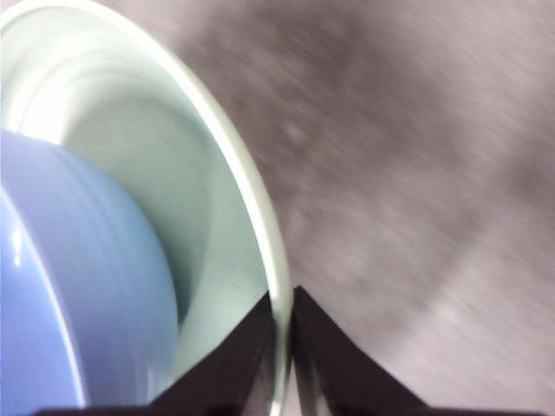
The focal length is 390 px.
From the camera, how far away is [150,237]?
141 mm

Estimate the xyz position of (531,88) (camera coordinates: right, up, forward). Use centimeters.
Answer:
(8.8, 4.2, 14.0)

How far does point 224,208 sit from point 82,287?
0.051 meters

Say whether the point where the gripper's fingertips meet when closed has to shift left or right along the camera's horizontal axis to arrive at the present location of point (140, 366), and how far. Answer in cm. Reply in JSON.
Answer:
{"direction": "left", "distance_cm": 4.4}

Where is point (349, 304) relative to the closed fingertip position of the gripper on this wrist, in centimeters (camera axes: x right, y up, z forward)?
(2.8, -1.5, 5.4)

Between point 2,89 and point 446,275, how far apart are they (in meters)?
0.193

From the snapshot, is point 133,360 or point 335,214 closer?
point 133,360

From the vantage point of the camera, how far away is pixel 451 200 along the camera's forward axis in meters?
0.154

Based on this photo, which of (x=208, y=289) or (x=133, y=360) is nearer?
(x=133, y=360)

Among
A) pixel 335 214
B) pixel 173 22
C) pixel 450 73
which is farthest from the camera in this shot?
pixel 173 22

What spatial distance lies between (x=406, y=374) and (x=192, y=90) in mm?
142

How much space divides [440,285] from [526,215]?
41 millimetres

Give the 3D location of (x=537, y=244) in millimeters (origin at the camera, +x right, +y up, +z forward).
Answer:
(91, -14, 141)

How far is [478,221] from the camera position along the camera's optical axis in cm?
15.0

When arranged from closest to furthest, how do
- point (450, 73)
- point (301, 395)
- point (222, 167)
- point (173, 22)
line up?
point (301, 395) < point (222, 167) < point (450, 73) < point (173, 22)

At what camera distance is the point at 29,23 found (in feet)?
0.464

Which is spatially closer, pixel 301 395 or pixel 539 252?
pixel 301 395

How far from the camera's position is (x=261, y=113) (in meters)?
0.193

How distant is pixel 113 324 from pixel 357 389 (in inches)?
2.75

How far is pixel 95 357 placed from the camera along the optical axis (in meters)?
0.097

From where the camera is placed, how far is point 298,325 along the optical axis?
0.098 meters

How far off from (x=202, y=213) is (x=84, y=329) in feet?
0.196

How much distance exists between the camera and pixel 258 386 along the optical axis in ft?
0.272

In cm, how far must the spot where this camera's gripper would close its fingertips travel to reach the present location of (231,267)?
2.6

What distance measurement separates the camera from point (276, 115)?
19.0 centimetres

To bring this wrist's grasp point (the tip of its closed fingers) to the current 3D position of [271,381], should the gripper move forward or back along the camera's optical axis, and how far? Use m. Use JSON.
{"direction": "back", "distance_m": 0.022}

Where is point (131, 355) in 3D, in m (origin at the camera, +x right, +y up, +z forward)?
(-0.044, -0.042, 0.112)
